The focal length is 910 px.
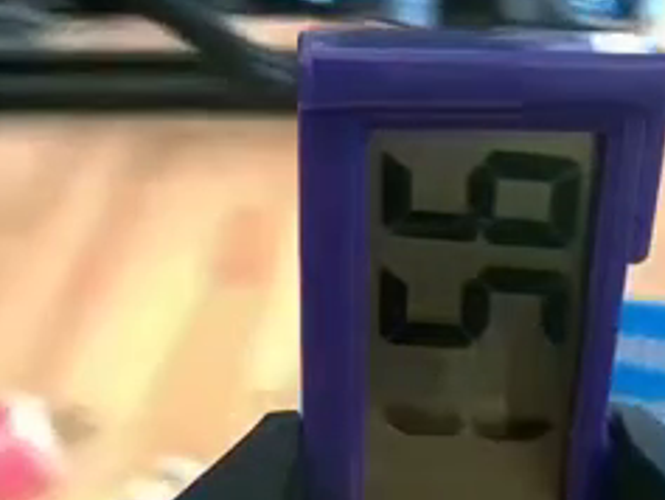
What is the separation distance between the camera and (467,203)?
0.282ft

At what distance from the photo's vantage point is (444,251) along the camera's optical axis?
87 mm

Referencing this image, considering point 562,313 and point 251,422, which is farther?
point 251,422

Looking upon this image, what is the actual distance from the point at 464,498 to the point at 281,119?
1.724 ft

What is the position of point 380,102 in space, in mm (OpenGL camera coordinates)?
(4, 13, -82)

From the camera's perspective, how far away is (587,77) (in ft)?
0.265

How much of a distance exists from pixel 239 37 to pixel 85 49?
0.142m

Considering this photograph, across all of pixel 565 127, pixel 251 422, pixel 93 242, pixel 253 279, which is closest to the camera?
pixel 565 127

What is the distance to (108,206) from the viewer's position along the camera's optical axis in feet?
1.717

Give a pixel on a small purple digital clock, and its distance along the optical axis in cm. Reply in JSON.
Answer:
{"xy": [469, 313], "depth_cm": 8.9}

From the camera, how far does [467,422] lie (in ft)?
0.303

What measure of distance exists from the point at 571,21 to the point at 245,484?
0.530 m

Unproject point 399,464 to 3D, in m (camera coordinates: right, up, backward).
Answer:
(0.007, -0.022, -0.094)

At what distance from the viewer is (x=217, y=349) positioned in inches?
16.05

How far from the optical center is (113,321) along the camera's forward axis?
0.431 m

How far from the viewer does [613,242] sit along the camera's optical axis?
85 mm

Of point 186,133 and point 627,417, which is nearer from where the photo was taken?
point 627,417

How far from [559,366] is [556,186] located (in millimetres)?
18
